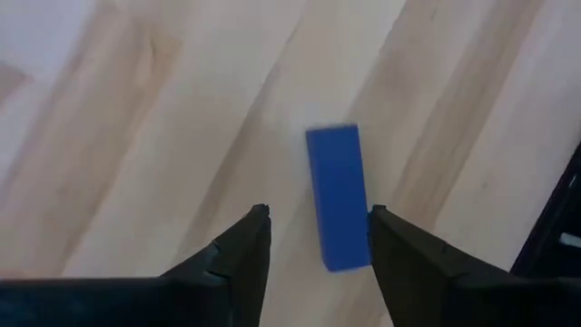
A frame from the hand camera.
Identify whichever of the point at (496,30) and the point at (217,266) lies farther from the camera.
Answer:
The point at (496,30).
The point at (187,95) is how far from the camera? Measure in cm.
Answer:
15 centimetres.
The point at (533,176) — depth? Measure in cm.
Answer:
18 centimetres.
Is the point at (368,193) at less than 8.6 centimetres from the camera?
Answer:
Nope.
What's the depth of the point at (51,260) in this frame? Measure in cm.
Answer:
14 centimetres.
